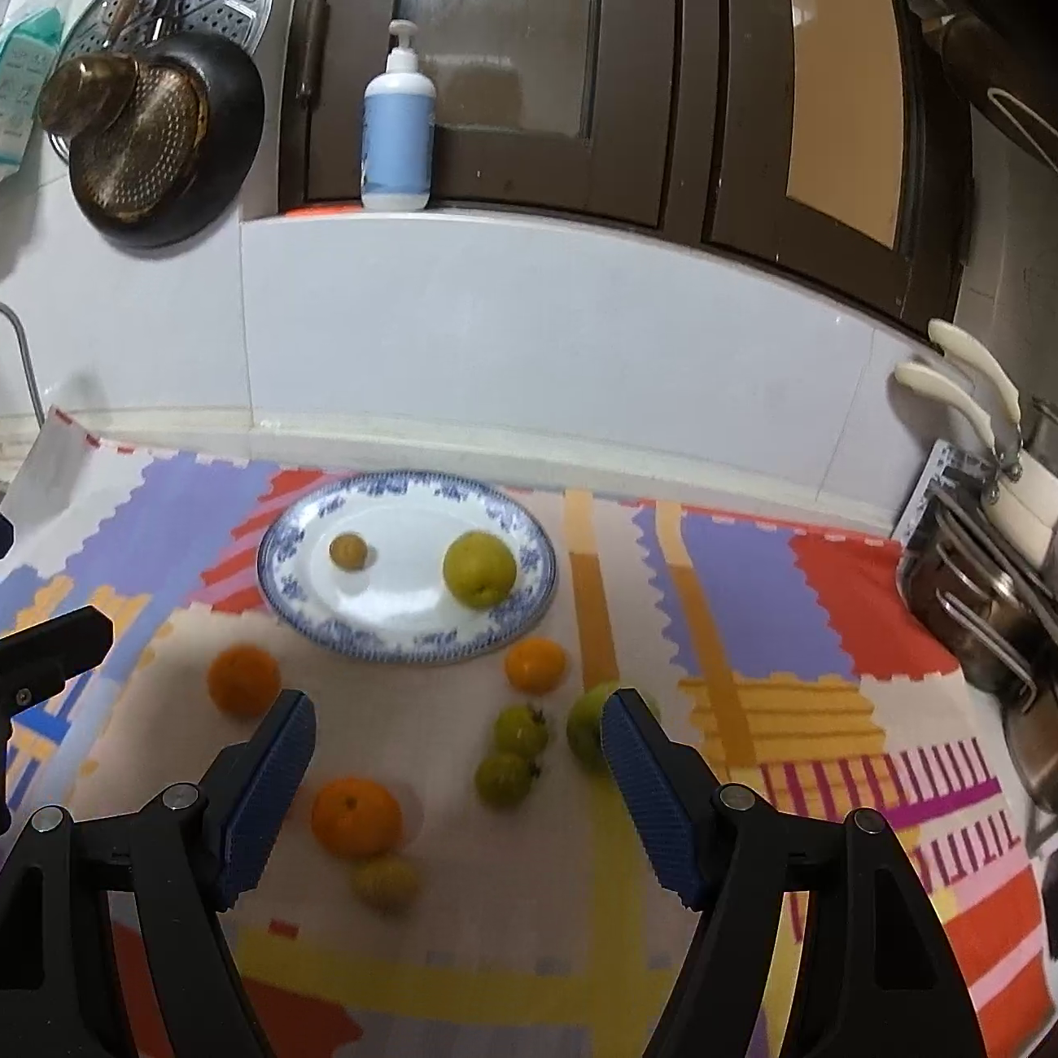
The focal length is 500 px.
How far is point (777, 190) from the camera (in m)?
0.31
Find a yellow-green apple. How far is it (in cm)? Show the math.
Location: (478, 568)
Edge pixels: (468, 608), (490, 533)
Size in the image = sqrt((490 - 468)**2 + (608 - 533)**2) = 78 px
Physical size ~ 5.1 cm
Distance from the camera = focal length * physical size / size in the image = 500 * 5.1 / 78 = 32.7 cm
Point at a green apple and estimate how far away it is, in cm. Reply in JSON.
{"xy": [587, 725], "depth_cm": 23.6}
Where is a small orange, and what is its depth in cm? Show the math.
Location: (535, 664)
Edge pixels: (504, 666), (567, 666)
Size in the image = 567 - 504 = 63 px
Physical size ~ 3.7 cm
Distance from the camera = focal length * physical size / size in the image = 500 * 3.7 / 63 = 29.4 cm
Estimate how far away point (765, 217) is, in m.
0.33
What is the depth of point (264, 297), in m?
0.38
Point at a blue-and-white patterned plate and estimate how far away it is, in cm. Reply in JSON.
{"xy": [281, 587], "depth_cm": 32.9}
